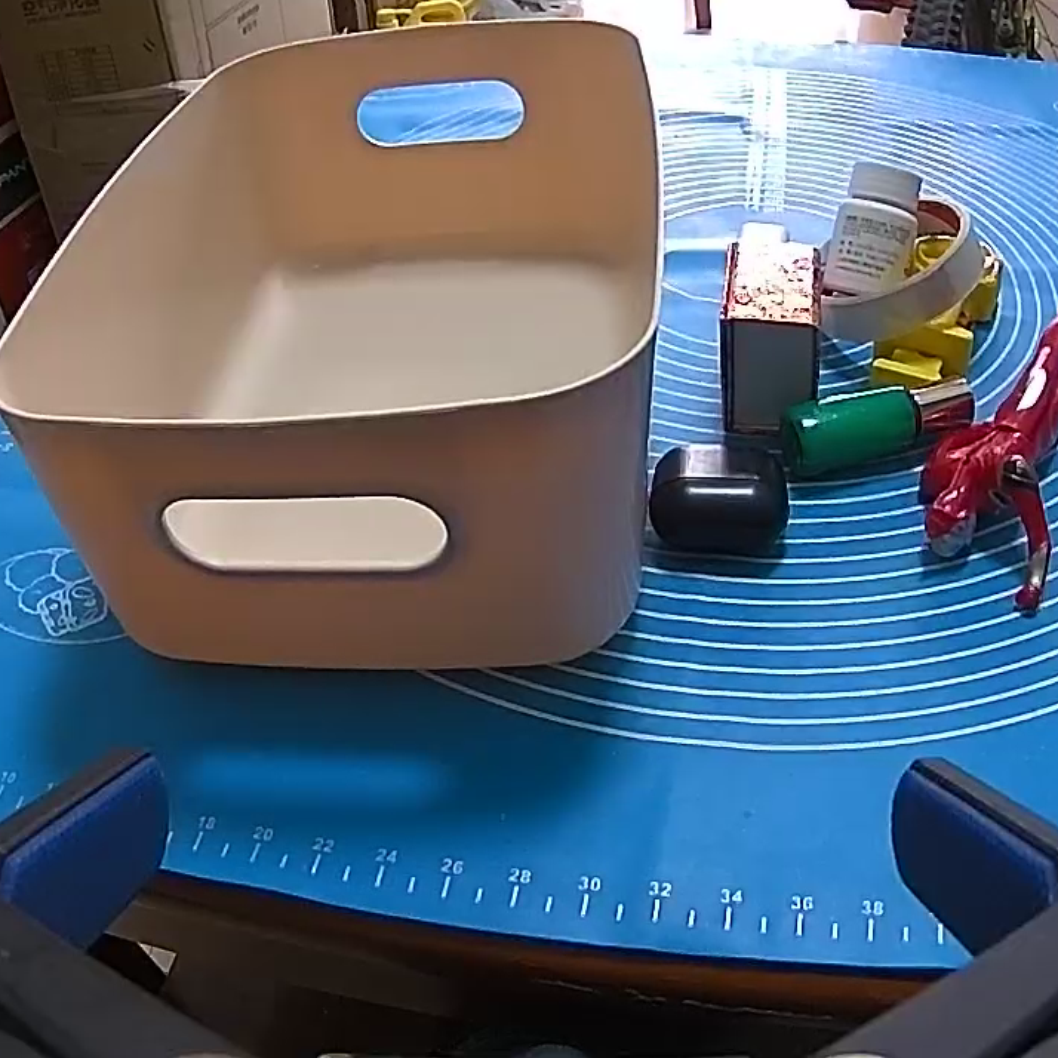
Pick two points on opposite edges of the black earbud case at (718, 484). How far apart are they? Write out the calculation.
Actual span ≈ 4.1 cm
Edges: (718, 443), (718, 556)
Span in pixels = 556 − 443 = 113 px
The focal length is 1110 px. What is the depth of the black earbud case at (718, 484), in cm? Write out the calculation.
Distance = focal length × actual span / span in pixels = 1110 × 4.1 / 113 = 40.3 cm
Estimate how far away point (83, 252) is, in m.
0.361
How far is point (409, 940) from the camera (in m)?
0.287
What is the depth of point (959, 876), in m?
0.118
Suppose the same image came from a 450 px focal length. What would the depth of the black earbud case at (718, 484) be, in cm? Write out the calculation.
Distance = focal length × actual span / span in pixels = 450 × 4.1 / 113 = 16.3 cm
